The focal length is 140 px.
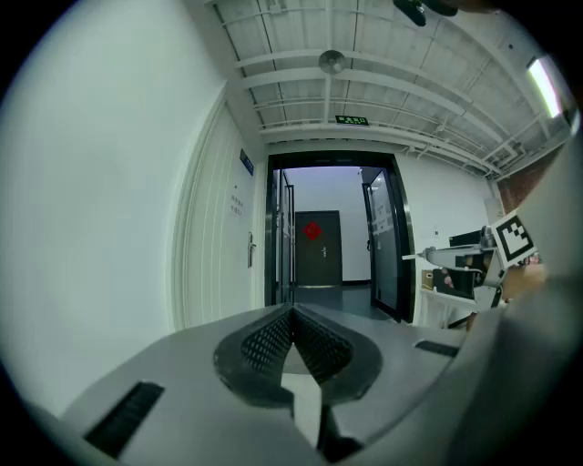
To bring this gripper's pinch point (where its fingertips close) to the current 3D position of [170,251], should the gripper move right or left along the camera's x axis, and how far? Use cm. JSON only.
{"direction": "left", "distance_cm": 46.3}

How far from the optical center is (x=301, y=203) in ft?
14.827

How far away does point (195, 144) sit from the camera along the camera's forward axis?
522mm

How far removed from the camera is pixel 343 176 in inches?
176.31

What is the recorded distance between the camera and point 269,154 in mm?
1947

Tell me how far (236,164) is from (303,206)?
11.749 feet

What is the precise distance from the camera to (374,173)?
2.050 metres

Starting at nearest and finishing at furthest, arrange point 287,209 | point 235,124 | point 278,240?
1. point 235,124
2. point 278,240
3. point 287,209

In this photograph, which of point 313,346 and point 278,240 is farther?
point 278,240

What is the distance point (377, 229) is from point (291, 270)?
5.364ft

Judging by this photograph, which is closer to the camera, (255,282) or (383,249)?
(255,282)

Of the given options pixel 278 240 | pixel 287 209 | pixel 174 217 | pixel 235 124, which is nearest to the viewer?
pixel 174 217

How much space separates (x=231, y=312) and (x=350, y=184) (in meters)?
4.892

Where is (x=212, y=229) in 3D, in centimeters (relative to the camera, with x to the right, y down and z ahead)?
(-46.0, -2.0, 75.9)

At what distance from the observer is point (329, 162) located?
76.94 inches

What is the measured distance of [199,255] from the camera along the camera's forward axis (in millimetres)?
629

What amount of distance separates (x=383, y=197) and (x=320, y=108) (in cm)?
153.9

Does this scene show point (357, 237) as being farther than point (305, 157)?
Yes

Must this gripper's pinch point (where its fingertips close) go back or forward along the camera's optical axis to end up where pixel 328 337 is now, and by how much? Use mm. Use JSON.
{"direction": "back", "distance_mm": 46}

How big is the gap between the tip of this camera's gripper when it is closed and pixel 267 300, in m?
1.594

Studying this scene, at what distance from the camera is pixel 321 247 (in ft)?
13.556

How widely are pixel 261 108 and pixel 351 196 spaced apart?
3854 millimetres

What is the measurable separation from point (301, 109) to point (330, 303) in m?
3.192

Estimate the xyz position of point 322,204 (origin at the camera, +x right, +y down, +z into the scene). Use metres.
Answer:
(1.067, -0.954, 4.407)

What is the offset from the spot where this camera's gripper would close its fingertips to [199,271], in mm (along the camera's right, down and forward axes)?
(-472, 147, 515)

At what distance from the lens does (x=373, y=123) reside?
1.362 meters

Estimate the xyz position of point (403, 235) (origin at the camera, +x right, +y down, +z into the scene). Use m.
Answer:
(1.446, 0.028, 1.460)
